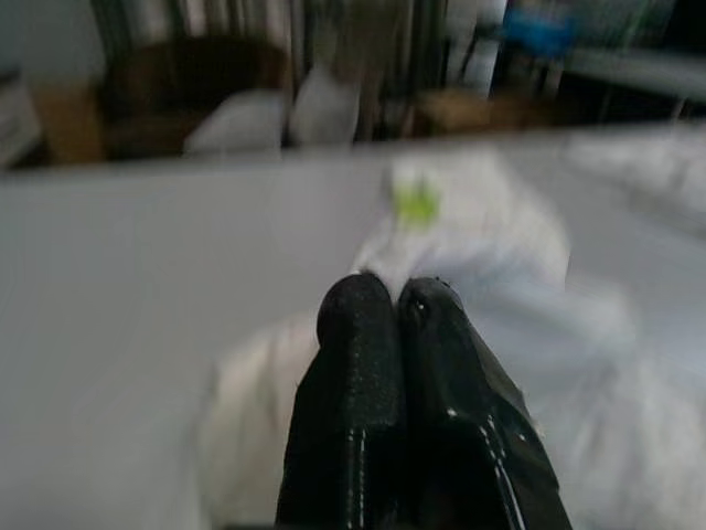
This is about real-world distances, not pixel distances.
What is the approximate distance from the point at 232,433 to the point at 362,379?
0.17 m

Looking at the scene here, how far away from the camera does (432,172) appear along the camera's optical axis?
484 mm

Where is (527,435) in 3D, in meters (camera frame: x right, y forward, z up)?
(0.024, 0.062, -0.023)

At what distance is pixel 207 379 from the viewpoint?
26.0 centimetres

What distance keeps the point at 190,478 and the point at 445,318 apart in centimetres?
18.6

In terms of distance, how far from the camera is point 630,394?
8.94 inches

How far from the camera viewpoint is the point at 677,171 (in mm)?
505

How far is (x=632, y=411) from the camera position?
0.22 m

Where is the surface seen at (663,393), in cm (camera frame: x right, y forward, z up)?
(16.3, 23.7, -6.5)

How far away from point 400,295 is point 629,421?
0.18 m

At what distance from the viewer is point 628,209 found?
453 mm

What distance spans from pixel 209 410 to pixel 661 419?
0.23 meters

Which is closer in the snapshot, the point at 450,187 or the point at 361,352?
the point at 361,352

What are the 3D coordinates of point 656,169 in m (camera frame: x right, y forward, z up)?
(0.349, 0.517, 0.118)

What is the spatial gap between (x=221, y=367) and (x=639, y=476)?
0.22m

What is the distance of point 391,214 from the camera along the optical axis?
42.7 cm

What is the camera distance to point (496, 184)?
0.47 meters

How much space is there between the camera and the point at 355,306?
0.08 m
